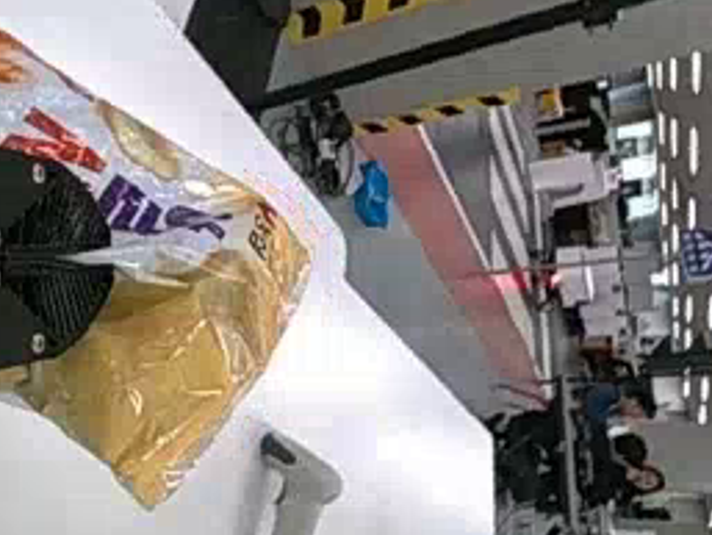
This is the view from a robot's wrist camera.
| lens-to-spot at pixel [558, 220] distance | 10.4 metres |
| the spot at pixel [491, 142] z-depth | 6.7 metres |
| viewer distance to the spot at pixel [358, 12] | 2.4 metres |
